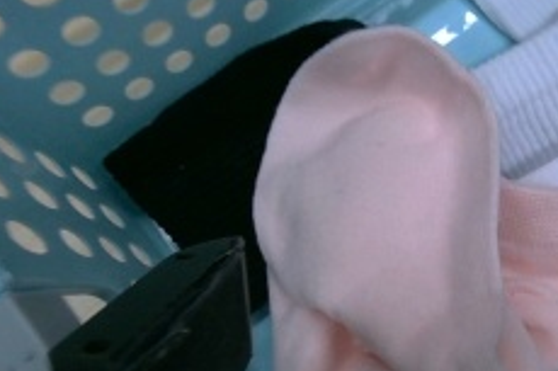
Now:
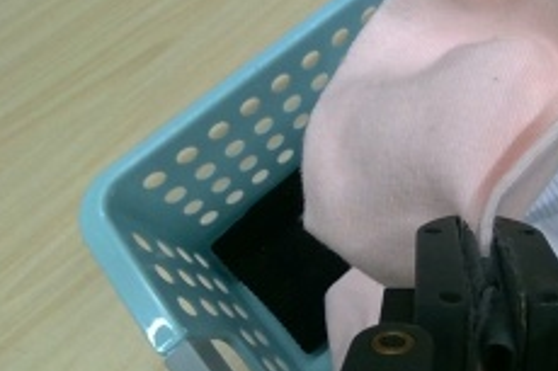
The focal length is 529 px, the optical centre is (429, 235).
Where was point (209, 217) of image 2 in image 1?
[99, 115]
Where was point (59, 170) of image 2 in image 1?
out of view
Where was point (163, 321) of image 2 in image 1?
out of view
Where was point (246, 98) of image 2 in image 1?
out of view
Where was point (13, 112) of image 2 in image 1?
out of view
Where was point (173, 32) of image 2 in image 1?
out of view
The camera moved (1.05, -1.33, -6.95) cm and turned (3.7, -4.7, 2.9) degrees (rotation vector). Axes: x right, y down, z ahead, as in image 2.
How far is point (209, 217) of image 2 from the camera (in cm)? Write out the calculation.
Match in image 1: (99, 115)
Lens distortion: small
Without the rotation = (99, 115) rotated by (-3.7, 4.7, -2.9) degrees = (155, 170)
Disparity in x = 155 - 209 = -54 px
Pixels from centre = 155 - 429 = -274 px
Depth = (focal length * move right - pixels from centre * move ahead) / disparity = (529 * 1.05 - (-274) * (-6.95)) / (-54) = (555.45 - 1904.3) / (-54) = -1348.85 / (-54) = 25.0 cm
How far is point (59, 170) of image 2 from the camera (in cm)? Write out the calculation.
Match in image 1: out of view, so can't triangulate
Depth ~ 27.3 cm
